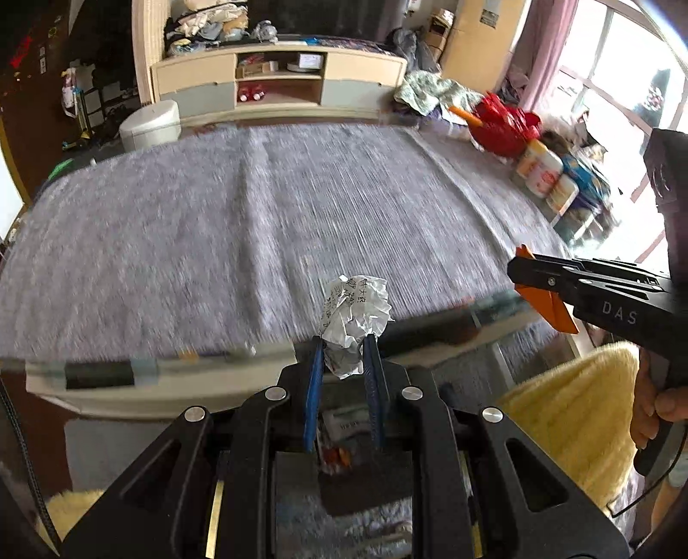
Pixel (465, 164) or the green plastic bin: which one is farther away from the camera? This photo doesn't show any green plastic bin.
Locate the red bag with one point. (503, 125)
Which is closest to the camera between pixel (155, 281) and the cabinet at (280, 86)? pixel (155, 281)
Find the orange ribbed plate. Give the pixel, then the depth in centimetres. I don't see an orange ribbed plate.
